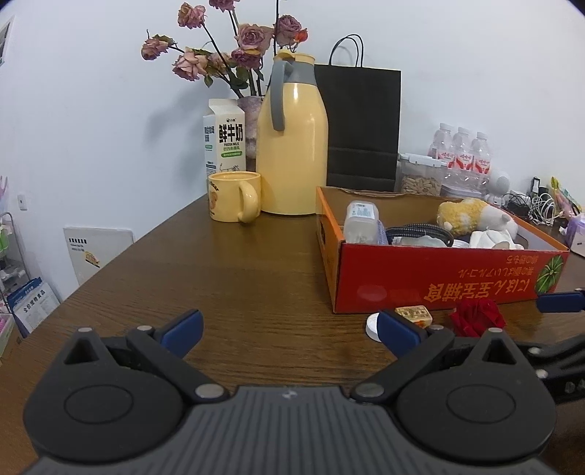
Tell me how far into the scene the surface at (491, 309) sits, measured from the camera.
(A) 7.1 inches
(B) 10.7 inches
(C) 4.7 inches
A

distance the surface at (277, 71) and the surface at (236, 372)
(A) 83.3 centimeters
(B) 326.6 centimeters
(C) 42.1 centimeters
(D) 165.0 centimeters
C

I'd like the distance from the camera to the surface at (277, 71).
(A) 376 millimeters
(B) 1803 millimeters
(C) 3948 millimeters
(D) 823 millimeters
A

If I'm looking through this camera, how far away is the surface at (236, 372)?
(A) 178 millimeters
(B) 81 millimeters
A

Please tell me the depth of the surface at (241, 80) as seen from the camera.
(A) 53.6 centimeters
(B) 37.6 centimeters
A

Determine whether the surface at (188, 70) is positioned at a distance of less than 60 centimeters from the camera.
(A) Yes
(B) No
A

